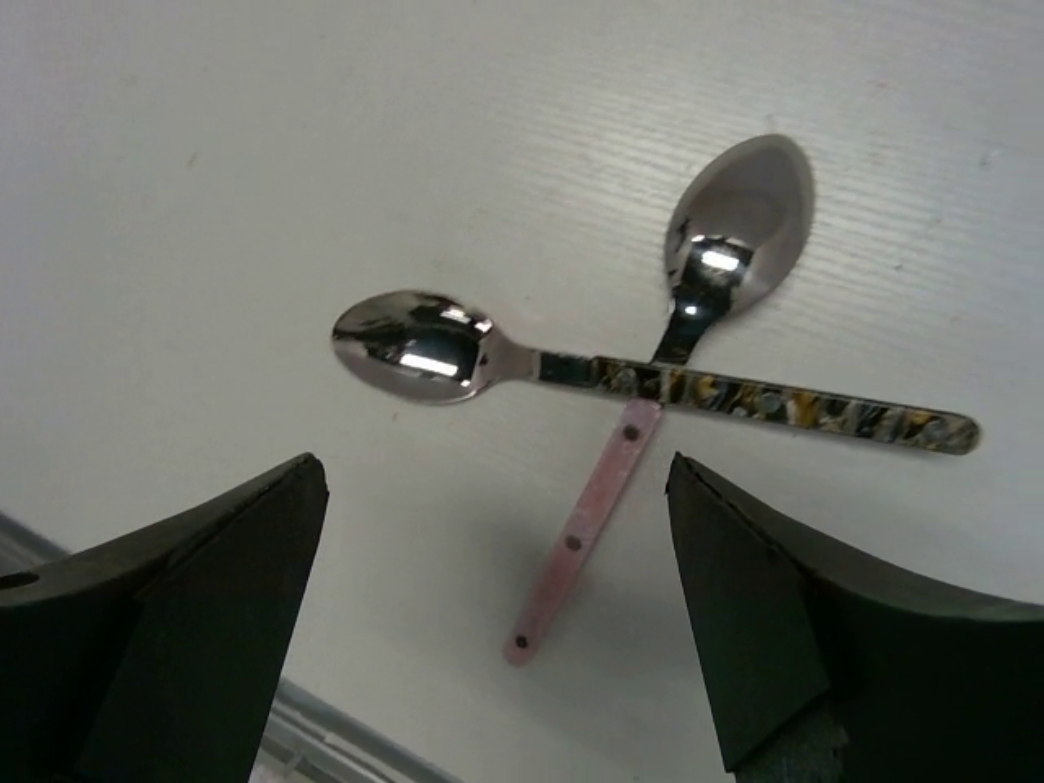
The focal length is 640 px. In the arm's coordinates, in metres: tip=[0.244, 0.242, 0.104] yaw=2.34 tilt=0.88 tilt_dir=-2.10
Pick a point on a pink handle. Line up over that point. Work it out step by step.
Pink handle: pixel (640, 420)
Going straight down, the gripper lands at: (580, 435)
Error right in the picture ≈ 0.023 m
Error up in the picture ≈ 0.007 m
Picture right, in the arm's axes = (cos(yaw), sin(yaw)) = (cos(2.34), sin(2.34)) = (-0.696, 0.718)
Picture up, in the arm's axes = (-sin(yaw), cos(yaw)) = (-0.718, -0.696)
Move = error right × picture right + error up × picture up = 0.023 × (-0.696, 0.718) + 0.007 × (-0.718, -0.696) = (-0.021, 0.012) m
New position = tip + move = (0.244, 0.242) + (-0.021, 0.012) = (0.223, 0.254) m
Length of the move = √((-0.021)² + 0.012²) = 0.024 m
Already lined up (within 0.02 m)? 0.024 ≥ 0.02, so no
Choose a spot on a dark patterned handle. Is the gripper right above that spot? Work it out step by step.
Dark patterned handle: pixel (871, 420)
Going straight down, the gripper lands at: (580, 435)
Error right in the picture ≈ 0.093 m
Error up in the picture ≈ 0.010 m
Picture right, in the arm's axes = (cos(yaw), sin(yaw)) = (cos(2.34), sin(2.34)) = (-0.696, 0.718)
Picture up, in the arm's axes = (-sin(yaw), cos(yaw)) = (-0.718, -0.696)
Move = error right × picture right + error up × picture up = 0.093 × (-0.696, 0.718) + 0.010 × (-0.718, -0.696) = (-0.072, 0.060) m
New position = tip + move = (0.244, 0.242) + (-0.072, 0.060) = (0.172, 0.302) m
Length of the move = √((-0.072)² + 0.060²) = 0.094 m
Lined up (within 0.02 m)? 0.094 ≥ 0.02, so no
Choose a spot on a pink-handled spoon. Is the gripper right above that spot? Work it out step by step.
Pink-handled spoon: pixel (741, 221)
Going straight down, the gripper lands at: (580, 435)
Error right in the picture ≈ 0.055 m
Error up in the picture ≈ 0.072 m
Picture right, in the arm's axes = (cos(yaw), sin(yaw)) = (cos(2.34), sin(2.34)) = (-0.696, 0.718)
Picture up, in the arm's axes = (-sin(yaw), cos(yaw)) = (-0.718, -0.696)
Move = error right × picture right + error up × picture up = 0.055 × (-0.696, 0.718) + 0.072 × (-0.718, -0.696) = (-0.090, -0.011) m
New position = tip + move = (0.244, 0.242) + (-0.090, -0.011) = (0.154, 0.231) m
Length of the move = √((-0.090)² + (-0.011)²) = 0.091 m
Lined up (within 0.02 m)? 0.091 ≥ 0.02, so no
